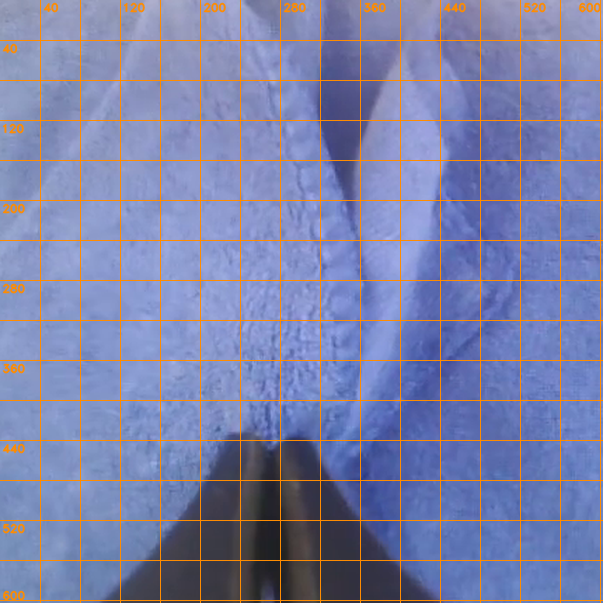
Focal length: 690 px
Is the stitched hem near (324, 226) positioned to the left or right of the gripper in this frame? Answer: Right.
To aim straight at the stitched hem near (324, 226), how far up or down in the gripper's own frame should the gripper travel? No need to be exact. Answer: 38 mm up.
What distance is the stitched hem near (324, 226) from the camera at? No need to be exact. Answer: Roughly 140 mm.
